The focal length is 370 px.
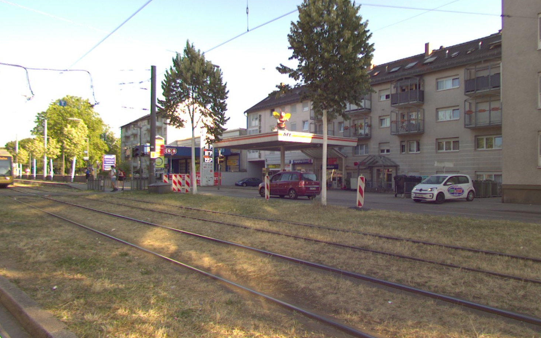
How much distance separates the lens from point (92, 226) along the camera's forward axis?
34.1ft

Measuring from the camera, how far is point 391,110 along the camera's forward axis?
39.1 m

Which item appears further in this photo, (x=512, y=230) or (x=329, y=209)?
(x=329, y=209)

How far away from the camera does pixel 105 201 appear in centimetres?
1974

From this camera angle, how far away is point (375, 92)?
44.6 ft

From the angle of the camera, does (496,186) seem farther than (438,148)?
No

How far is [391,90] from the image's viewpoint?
3906 centimetres

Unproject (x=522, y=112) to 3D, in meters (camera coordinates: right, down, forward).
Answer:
(12.09, -2.65, 16.77)

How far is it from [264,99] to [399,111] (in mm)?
29781

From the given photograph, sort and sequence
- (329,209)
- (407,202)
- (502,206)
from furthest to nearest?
(407,202) → (502,206) → (329,209)

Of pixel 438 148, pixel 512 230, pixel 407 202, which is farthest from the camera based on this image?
pixel 438 148

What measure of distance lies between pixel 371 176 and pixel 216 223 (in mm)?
33099

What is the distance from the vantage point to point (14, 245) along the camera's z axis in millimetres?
7205

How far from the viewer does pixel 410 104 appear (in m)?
36.5

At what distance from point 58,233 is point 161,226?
227cm

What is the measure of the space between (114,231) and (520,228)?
32.2 feet

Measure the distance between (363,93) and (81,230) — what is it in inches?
369

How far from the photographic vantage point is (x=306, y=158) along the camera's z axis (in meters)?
49.8

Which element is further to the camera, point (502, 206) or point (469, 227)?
point (502, 206)

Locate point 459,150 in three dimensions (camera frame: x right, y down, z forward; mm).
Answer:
(17782, -1709, 33306)

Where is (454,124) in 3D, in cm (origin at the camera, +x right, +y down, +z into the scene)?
(1746, -414, 3359)

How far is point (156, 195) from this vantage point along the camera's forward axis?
2244 cm

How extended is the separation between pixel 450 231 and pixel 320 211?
185 inches
